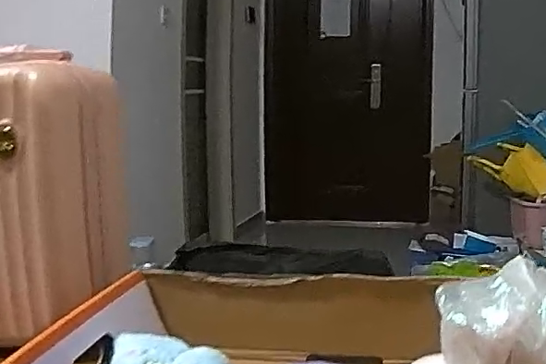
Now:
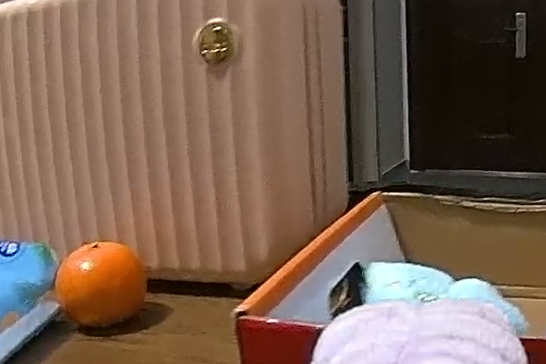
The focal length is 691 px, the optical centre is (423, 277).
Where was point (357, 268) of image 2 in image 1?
[108, 339]
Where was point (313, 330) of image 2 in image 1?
out of view
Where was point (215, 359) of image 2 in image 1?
out of view
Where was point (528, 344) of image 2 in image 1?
out of view
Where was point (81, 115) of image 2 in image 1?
out of view
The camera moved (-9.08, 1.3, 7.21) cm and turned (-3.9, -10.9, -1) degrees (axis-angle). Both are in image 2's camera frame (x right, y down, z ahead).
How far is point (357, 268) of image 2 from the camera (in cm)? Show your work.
Same point in image 1: (108, 339)
Lens distortion: too large to triangulate
Depth by eye ≈ 39.1 cm
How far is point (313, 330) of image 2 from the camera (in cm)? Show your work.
Same point in image 1: out of view, so can't triangulate
Depth by eye ≈ 25.1 cm
